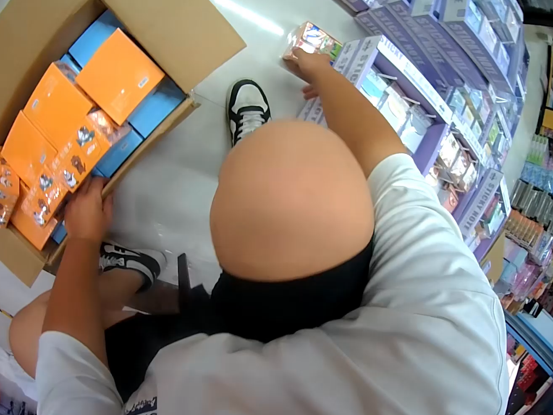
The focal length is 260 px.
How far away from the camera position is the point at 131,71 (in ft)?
1.031

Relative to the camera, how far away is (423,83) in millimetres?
501

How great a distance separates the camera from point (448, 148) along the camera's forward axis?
2.041ft

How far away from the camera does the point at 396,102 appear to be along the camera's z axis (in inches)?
22.40

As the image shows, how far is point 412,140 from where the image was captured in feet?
2.065

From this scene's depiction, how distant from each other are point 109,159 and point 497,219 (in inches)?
50.36

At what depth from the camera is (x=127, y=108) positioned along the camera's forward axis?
34.5cm

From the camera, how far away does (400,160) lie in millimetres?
281

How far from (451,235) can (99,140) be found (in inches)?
17.43

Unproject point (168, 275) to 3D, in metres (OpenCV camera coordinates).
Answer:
(-0.341, 0.226, 0.760)

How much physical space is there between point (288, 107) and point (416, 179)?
49.3 centimetres

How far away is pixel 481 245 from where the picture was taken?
2.847 ft

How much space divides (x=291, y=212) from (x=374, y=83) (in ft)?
1.686

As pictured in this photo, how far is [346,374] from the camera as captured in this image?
0.513ft

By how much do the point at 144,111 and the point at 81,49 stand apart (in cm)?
19.1

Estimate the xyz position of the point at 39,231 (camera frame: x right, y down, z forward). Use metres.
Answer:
(-0.494, 0.070, 0.371)

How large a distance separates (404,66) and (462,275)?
49.5 cm

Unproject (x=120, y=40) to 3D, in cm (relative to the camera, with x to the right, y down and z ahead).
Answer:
(-24.1, -25.5, 28.3)
